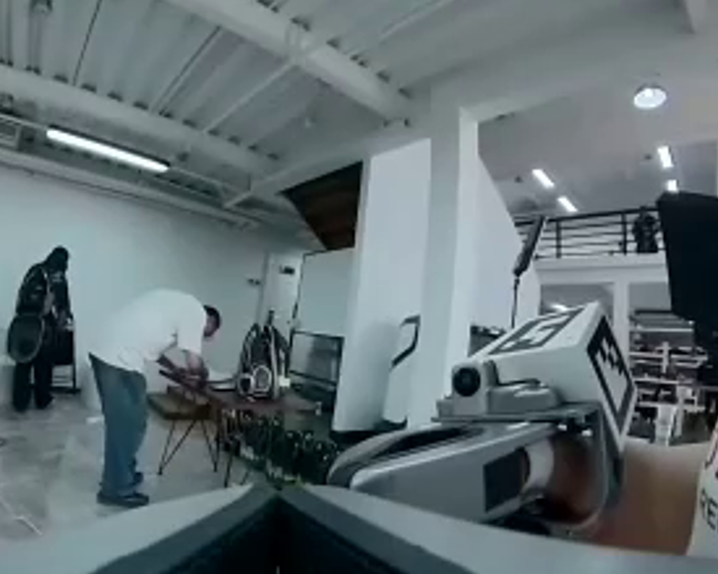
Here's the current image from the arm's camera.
which of point x=178, y=256 and point x=163, y=32 does the camera see from farther away
point x=178, y=256
Which one is less deep in the scene, point x=184, y=32 or point x=139, y=118?
point x=184, y=32
What's the straight distance from point x=184, y=32 over to point x=35, y=87, in m?
1.45 metres
